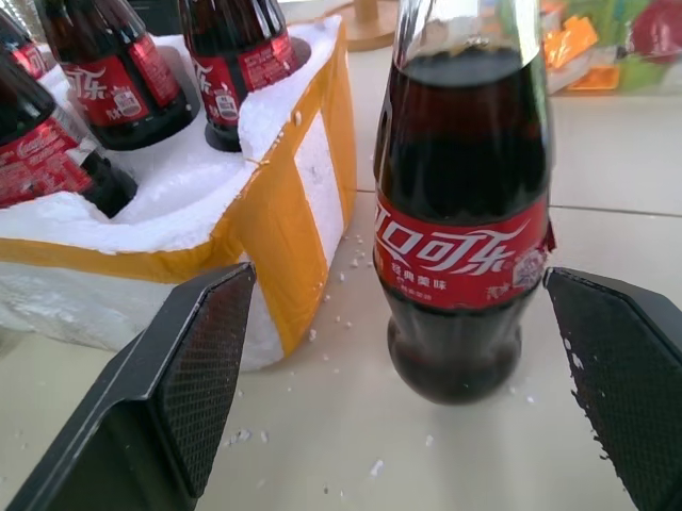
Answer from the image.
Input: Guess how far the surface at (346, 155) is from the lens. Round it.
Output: About 24 centimeters.
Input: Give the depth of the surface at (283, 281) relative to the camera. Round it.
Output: About 18 centimeters.
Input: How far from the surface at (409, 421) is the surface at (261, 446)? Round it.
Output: About 7 centimeters.
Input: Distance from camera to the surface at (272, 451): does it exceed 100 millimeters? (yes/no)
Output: Yes.
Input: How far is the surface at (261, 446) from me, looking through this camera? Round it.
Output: About 18 centimeters.
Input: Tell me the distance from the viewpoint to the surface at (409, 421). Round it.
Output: About 18 centimeters.
